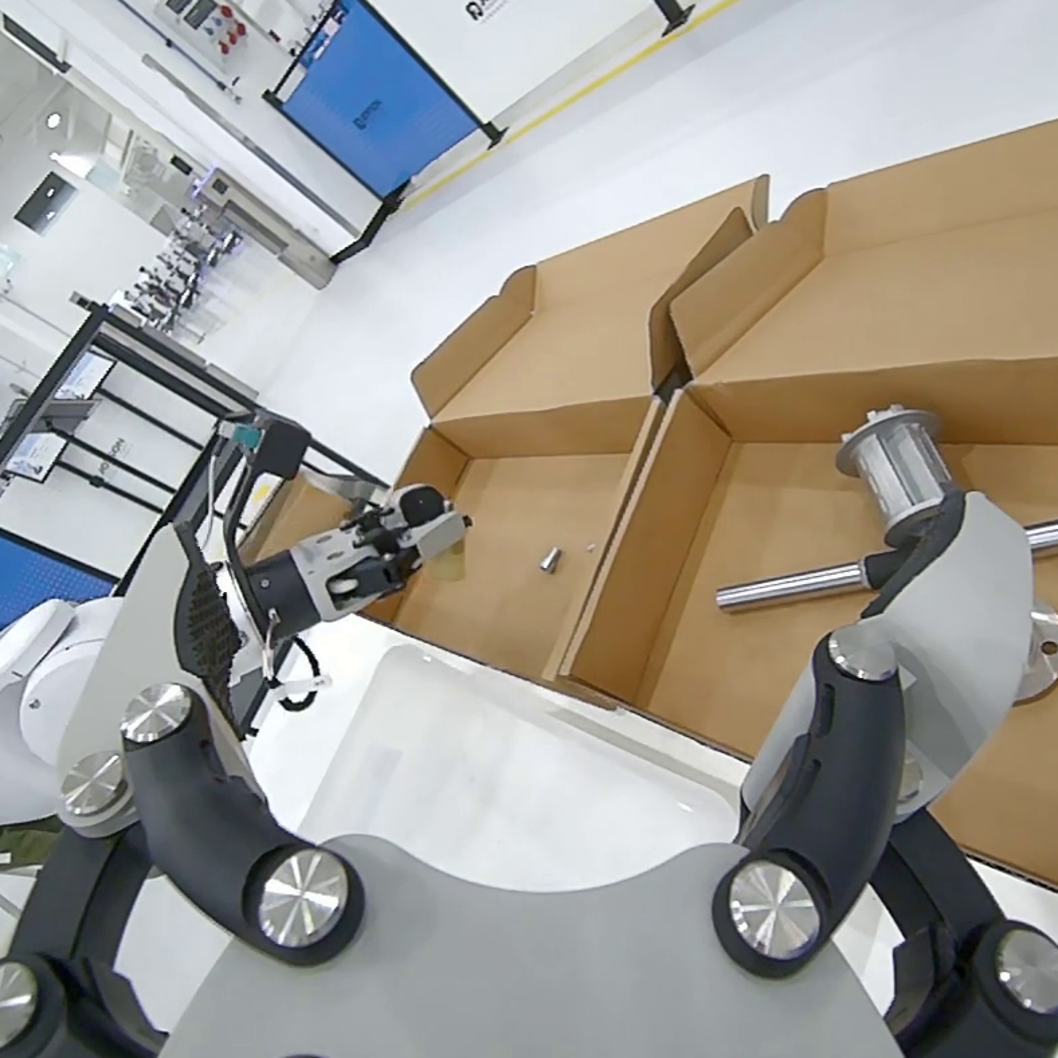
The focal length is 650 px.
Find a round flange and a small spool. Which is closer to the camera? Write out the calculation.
Round flange: pixel (1047, 659), depth ≈ 28.4 cm
Small spool: pixel (893, 453), depth ≈ 34.5 cm
Comparison: 28.4 < 34.5
Closer: round flange
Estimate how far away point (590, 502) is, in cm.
55.6
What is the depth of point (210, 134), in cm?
313.7
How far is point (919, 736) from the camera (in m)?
0.08
